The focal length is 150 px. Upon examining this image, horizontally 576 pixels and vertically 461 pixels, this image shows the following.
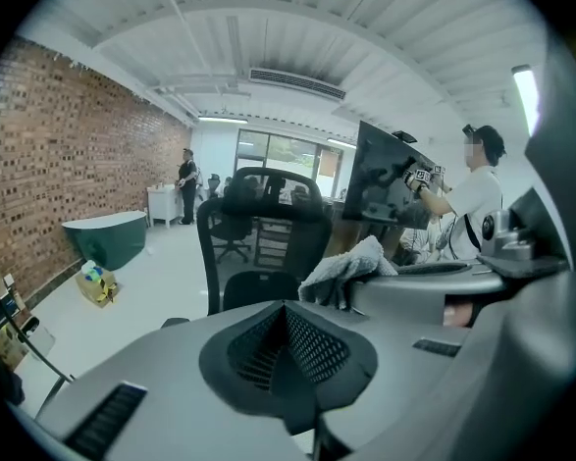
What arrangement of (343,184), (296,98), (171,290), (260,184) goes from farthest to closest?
(343,184), (296,98), (171,290), (260,184)

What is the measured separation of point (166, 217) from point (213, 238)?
2.977m

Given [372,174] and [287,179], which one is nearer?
[287,179]

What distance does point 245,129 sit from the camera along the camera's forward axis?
3.778m

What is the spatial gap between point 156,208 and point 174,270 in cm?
175.5

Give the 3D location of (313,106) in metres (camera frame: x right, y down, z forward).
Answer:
(0.441, -2.100, 2.022)

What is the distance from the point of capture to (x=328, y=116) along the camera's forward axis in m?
2.764

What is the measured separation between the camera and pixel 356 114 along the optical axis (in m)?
2.367

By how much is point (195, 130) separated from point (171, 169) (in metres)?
1.540

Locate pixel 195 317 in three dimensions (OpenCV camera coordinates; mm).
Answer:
(-811, 782, 1093)

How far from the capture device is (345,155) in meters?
4.278

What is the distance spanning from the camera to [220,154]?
150.67 inches

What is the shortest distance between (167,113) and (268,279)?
3.969 meters

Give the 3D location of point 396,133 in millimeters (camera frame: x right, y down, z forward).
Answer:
(919, -798, 932)

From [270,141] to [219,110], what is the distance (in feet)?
5.566

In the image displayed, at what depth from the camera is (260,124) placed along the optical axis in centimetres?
351.1

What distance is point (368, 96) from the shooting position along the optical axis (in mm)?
1636

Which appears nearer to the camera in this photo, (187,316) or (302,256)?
(302,256)

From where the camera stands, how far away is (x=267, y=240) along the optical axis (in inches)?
21.29

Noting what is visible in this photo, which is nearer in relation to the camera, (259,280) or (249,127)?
(259,280)

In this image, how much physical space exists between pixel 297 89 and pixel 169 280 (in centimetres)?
303.4

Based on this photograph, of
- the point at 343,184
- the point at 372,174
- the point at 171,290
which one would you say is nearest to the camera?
the point at 372,174

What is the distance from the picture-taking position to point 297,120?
3.329 metres
